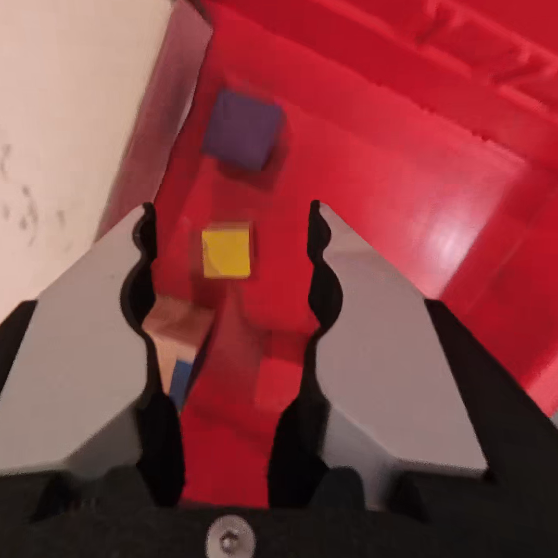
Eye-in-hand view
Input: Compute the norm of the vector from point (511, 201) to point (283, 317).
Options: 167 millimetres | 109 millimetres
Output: 109 millimetres
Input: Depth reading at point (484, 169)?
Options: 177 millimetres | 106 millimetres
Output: 177 millimetres
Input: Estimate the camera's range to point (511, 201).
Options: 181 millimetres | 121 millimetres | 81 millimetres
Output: 181 millimetres
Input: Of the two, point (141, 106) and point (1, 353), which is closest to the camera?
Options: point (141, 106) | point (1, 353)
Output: point (1, 353)
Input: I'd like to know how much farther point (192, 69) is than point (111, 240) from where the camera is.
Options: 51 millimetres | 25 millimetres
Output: 51 millimetres
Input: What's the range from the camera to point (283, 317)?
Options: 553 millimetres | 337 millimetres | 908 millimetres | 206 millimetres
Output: 206 millimetres
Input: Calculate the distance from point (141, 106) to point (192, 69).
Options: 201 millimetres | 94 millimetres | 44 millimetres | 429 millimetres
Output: 44 millimetres
